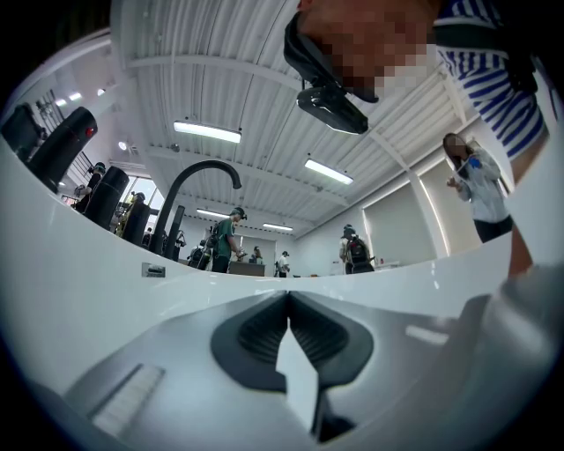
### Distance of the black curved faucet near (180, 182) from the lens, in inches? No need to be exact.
12 inches

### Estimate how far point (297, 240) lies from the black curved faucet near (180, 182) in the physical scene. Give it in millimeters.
5621 millimeters

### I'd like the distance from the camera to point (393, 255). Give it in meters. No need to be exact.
2.63 meters

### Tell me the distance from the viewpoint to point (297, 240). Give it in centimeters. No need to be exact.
580 centimeters

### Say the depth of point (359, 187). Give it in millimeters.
3209 millimeters

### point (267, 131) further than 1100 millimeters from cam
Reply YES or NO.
YES

